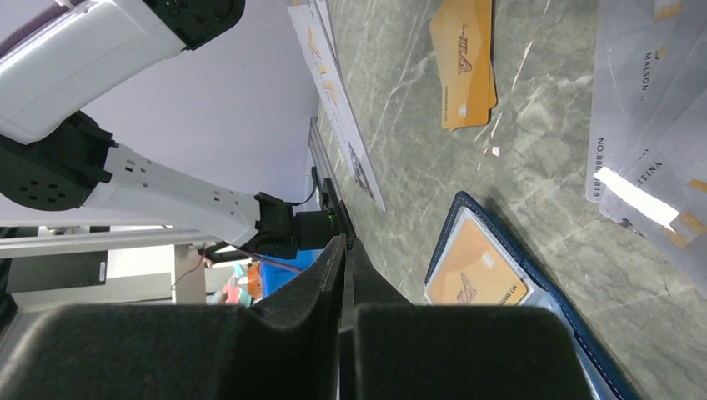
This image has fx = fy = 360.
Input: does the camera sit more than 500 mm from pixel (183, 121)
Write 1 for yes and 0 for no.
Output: 1
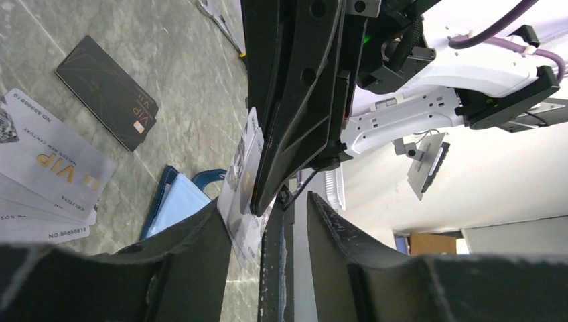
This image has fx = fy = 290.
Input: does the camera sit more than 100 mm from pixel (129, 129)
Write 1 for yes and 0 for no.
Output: 1
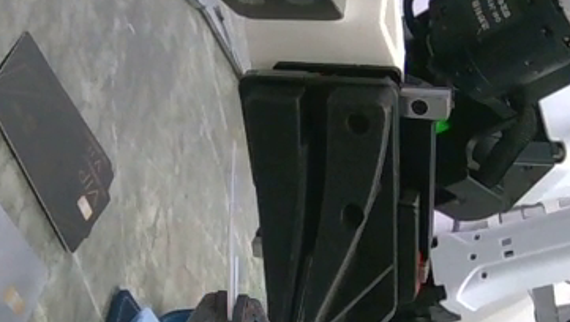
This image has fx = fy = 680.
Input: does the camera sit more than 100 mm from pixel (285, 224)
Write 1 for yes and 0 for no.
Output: 1
